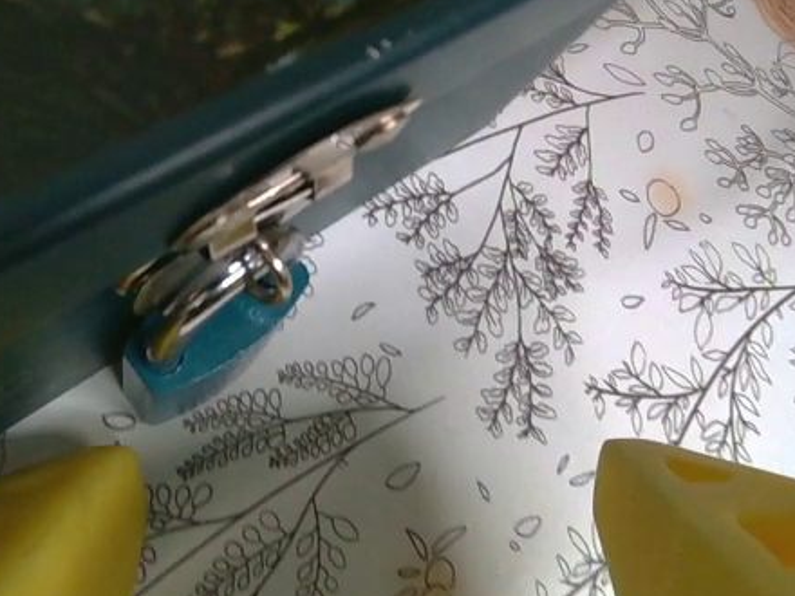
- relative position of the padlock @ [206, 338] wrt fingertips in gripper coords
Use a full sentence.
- In the end effector's own frame, reaching the padlock @ [206, 338] takes a move of 0.020 m left, 0.021 m up and 0.001 m forward.
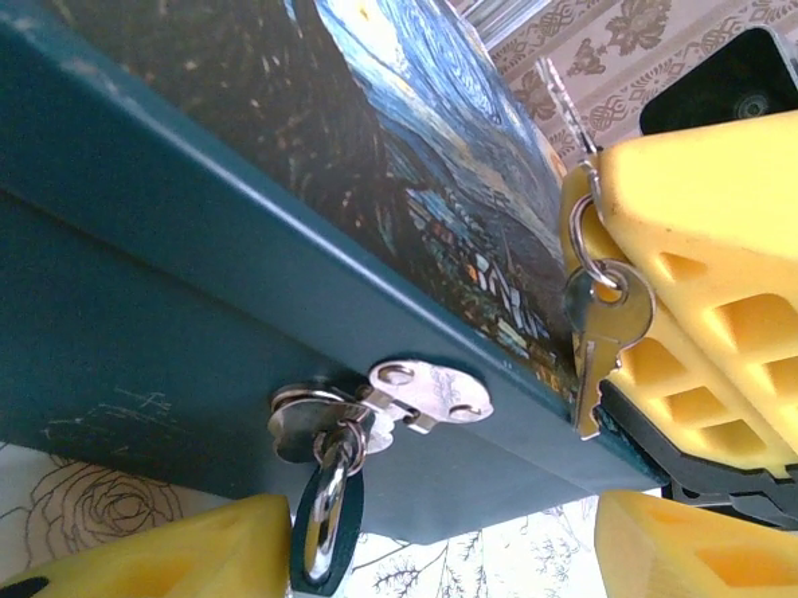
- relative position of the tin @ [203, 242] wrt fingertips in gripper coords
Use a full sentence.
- In the end effector's own frame, reaching the tin @ [203, 242] takes a move of 0.026 m left, 0.055 m up and 0.016 m back.
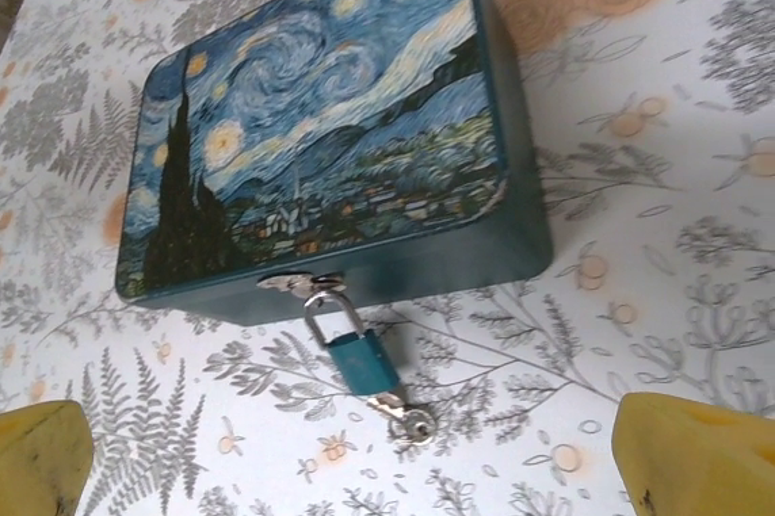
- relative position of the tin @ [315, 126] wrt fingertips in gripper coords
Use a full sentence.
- In the end effector's own frame, reaching the tin @ [315, 126] takes a move of 0.011 m left, 0.020 m up and 0.123 m forward.
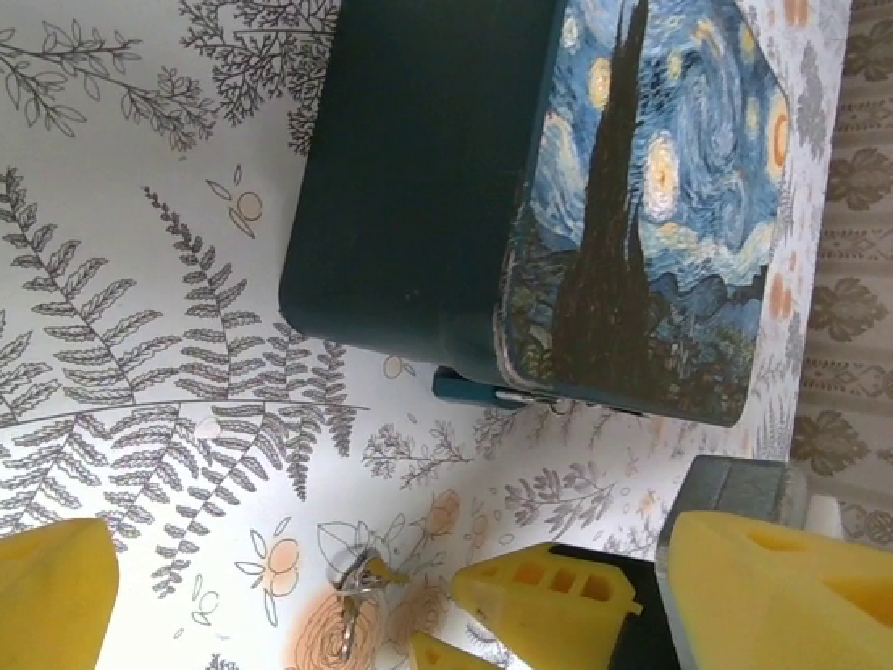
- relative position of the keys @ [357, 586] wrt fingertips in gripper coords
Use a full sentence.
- In the end effector's own frame, reaching the keys @ [357, 586] takes a move of 0.010 m left, 0.098 m down and 0.076 m forward.
